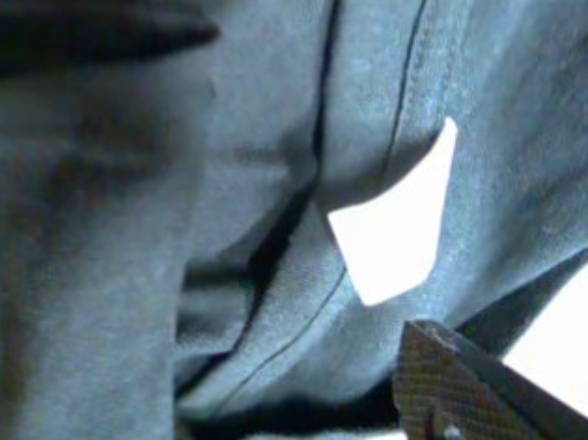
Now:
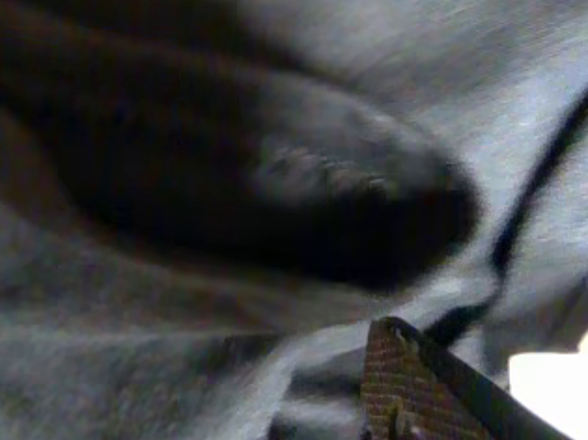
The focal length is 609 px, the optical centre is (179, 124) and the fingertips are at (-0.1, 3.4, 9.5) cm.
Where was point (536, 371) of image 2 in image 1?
[352, 223]
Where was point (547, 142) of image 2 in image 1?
[319, 43]
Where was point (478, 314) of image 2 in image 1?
[311, 191]
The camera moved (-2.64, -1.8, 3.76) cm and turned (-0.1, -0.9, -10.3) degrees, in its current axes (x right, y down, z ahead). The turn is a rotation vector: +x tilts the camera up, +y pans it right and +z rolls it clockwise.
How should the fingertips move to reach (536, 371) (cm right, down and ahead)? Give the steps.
Same point in image 1: (352, 223)
Lens distortion: small
Corrected for the turn = (352, 223) rotated by (0.1, 0.9, 10.3) degrees = (342, 253)
Shift in x = 342 − 536 = -194 px
Pixels from centre = 342 − 179 = 163 px
Depth = (focal length × move right − pixels from centre × move ahead) ÷ shift = (609 × (-2.64) − 163 × 3.76) ÷ (-194) = (-1607.76 − 612.88) ÷ (-194) = -2220.64 ÷ (-194) = 11.4 cm
Right of the camera = (x − centre x) × depth ÷ focal length = (536 − 179) × 11.4 ÷ 609 = 6.7 cm
Down from the camera = (y − centre y) × depth ÷ focal length = (371 − 124) × 11.4 ÷ 609 = 4.6 cm
From the fingertips = (right, down, depth) − fingertips = (6.7, 4.6, 11.4) − (-0.1, 3.4, 9.5) = (6.8, 1.2, 1.9) cm
If I closed now, would that point be between the fingertips? no
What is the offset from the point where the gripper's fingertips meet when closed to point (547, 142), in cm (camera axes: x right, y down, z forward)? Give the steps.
Same point in image 1: (319, 43)
Lens distortion: small
Corrected for the turn = (319, 43) rotated by (0.1, 0.9, 10.3) degrees = (341, 69)
Shift in x = 341 − 547 = -206 px
Pixels from centre = 341 − 179 = 162 px
Depth = (focal length × move right − pixels from centre × move ahead) ÷ shift = (609 × (-2.64) − 162 × 3.76) ÷ (-206) = (-1607.76 − 609.12) ÷ (-206) = -2216.88 ÷ (-206) = 10.8 cm
Right of the camera = (x − centre x) × depth ÷ focal length = (547 − 179) × 10.8 ÷ 609 = 6.5 cm
Down from the camera = (y − centre y) × depth ÷ focal length = (142 − 124) × 10.8 ÷ 609 = 0.3 cm
From the fingertips = (right, down, depth) − fingertips = (6.5, 0.3, 10.8) − (-0.1, 3.4, 9.5) = (6.6, -3.1, 1.3) cm
If I closed now, would that point be between the fingertips? no
